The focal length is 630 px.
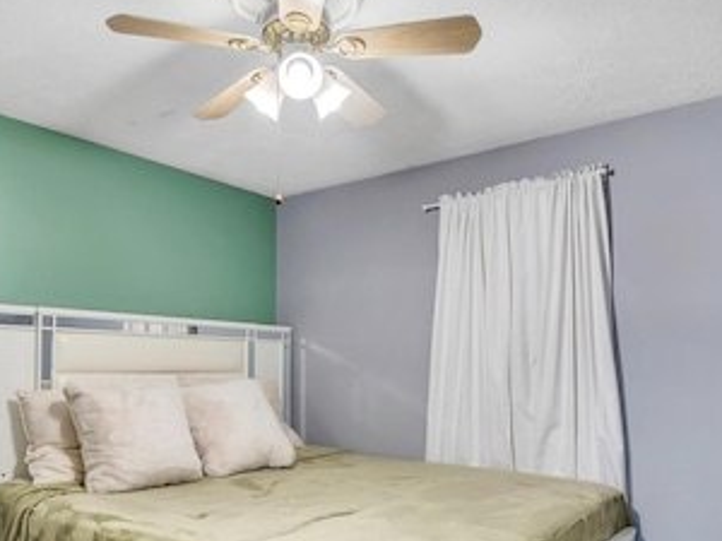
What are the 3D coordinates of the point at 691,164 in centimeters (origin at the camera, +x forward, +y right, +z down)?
(270, 132, -40)

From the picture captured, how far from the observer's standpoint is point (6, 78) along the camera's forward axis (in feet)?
8.04

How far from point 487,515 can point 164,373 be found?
1.87 metres

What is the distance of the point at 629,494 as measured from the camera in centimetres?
261

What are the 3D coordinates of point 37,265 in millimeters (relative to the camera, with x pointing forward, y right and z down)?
(2843, -1507, -5)

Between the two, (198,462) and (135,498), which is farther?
(198,462)

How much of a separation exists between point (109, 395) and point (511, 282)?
188 cm

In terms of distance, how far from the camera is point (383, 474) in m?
2.65

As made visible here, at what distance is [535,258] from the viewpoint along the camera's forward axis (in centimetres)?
299

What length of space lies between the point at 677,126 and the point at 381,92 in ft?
4.02

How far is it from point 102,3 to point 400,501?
6.10 ft

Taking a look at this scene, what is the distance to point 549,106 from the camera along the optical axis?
2.77 meters

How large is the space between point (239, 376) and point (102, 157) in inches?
53.2

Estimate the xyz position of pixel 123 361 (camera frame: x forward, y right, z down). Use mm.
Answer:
(2965, -1170, 463)

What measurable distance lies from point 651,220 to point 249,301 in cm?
227

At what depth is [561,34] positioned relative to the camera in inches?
87.7

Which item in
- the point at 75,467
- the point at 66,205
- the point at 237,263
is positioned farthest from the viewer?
the point at 237,263

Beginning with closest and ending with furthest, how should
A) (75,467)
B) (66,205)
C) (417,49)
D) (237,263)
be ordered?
1. (417,49)
2. (75,467)
3. (66,205)
4. (237,263)

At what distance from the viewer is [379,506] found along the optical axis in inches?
80.4

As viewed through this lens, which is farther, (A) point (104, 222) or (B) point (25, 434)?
(A) point (104, 222)

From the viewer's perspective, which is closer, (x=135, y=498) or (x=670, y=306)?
(x=135, y=498)

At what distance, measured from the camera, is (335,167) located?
11.6 ft

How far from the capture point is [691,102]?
2.74 metres
